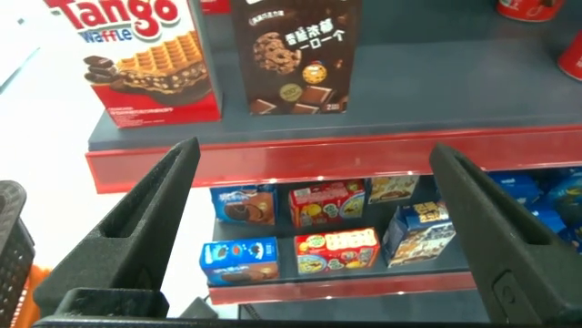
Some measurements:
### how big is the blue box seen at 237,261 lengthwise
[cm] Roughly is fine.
12 cm.

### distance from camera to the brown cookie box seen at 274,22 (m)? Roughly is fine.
Depth: 0.19 m.

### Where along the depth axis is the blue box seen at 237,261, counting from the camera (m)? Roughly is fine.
The depth is 0.47 m.

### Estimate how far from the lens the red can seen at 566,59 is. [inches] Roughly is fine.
About 10 in from the camera.

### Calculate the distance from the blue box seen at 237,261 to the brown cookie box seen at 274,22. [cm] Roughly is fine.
It's about 38 cm.

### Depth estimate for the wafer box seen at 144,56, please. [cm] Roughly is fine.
Maybe 20 cm.

